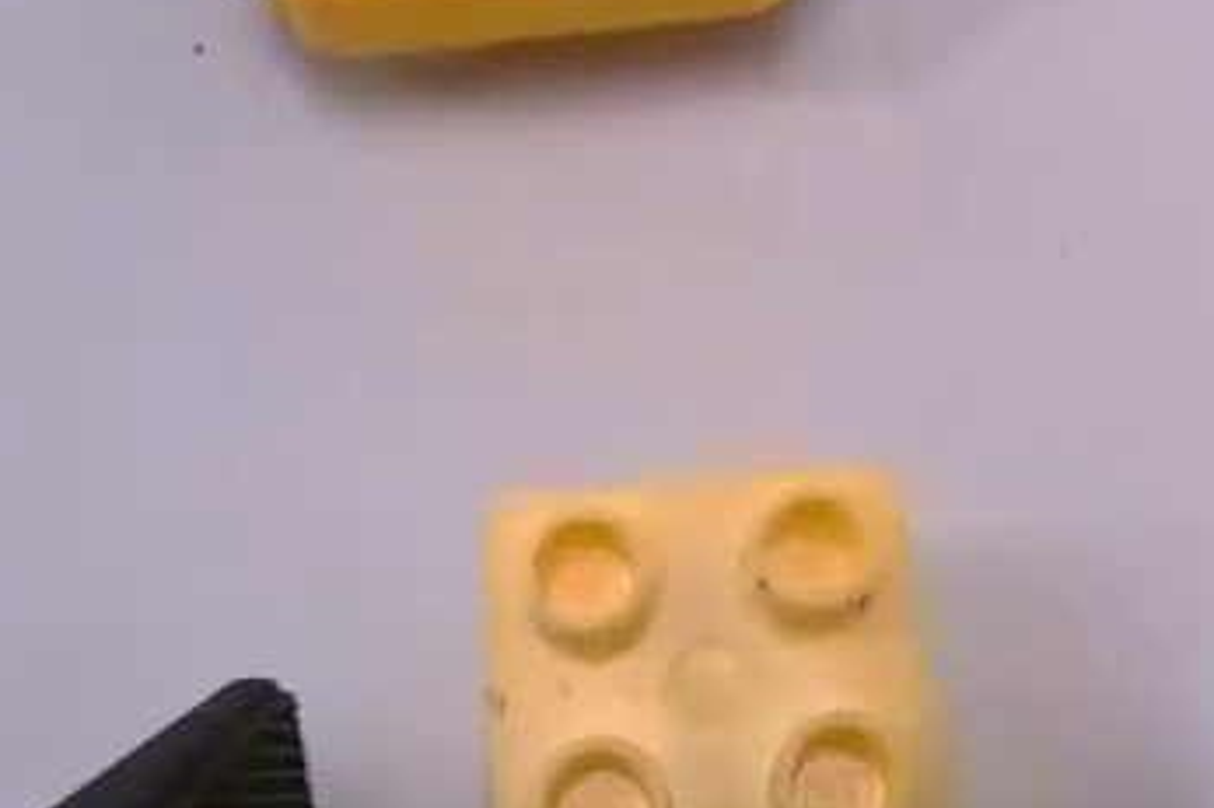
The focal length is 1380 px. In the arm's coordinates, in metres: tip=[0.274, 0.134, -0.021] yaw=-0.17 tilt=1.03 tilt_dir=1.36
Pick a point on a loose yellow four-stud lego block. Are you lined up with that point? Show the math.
Loose yellow four-stud lego block: at (722, 795)
Going straight down, the gripper lands at: (766, 750)
Error right in the picture ≈ -0.002 m
Error up in the picture ≈ -0.003 m
Picture right, in the arm's axes = (cos(yaw), sin(yaw)) = (cos(-0.17), sin(-0.17)) = (0.986, -0.169)
Picture up, in the arm's axes = (-sin(yaw), cos(yaw)) = (0.169, 0.986)
Move = error right × picture right + error up × picture up = -0.002 × (0.986, -0.169) + (-0.003) × (0.169, 0.986) = (-0.002, -0.003) m
New position = tip + move = (0.274, 0.134) + (-0.002, -0.003) = (0.272, 0.131) m
Distance to move = √((-0.002)² + (-0.003)²) = 0.004 m
Lined up (within 0.02 m)? 0.004 < 0.02, so yes
